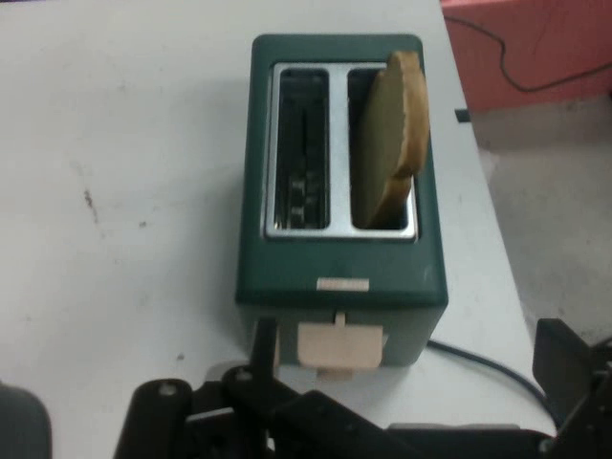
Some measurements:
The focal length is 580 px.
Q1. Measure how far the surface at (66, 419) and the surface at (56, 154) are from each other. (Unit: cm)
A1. 26.1 centimeters

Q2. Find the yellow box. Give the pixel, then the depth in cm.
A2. I can't spot any yellow box.

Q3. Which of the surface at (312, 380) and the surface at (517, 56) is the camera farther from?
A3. the surface at (517, 56)

